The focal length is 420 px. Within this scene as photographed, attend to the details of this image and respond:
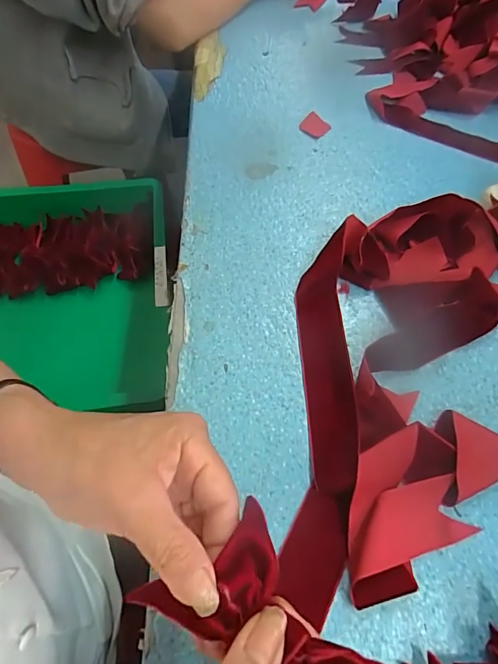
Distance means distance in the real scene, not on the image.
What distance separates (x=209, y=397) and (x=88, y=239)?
0.476 m

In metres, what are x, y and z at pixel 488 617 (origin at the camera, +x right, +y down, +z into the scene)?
(0.141, 0.165, 0.264)

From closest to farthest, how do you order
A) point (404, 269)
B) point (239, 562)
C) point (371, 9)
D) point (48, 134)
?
point (239, 562) → point (404, 269) → point (371, 9) → point (48, 134)

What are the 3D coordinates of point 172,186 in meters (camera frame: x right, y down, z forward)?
(-0.168, -0.322, 0.891)

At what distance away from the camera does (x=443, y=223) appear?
38.2cm

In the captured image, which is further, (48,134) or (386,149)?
(48,134)

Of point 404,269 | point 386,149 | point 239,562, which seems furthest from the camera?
point 386,149

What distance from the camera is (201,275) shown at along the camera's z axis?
0.374 metres

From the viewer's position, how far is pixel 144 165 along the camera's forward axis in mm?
833

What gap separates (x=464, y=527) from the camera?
0.936ft

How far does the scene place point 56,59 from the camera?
62.3 cm

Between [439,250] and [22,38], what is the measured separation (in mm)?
679

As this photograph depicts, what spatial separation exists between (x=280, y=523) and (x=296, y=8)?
73.8 cm

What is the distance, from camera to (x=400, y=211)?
37.2cm

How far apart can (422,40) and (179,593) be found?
0.690m

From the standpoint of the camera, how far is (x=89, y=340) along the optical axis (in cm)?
66.1

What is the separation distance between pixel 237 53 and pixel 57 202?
14.13 inches

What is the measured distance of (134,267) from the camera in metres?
0.650

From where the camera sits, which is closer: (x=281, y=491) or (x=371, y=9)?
(x=281, y=491)

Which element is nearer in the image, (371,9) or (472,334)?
(472,334)

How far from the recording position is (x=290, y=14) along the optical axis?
2.038 ft

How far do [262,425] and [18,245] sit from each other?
55.3 centimetres

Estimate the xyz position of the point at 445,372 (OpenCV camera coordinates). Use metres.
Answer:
(0.156, 0.030, 0.336)
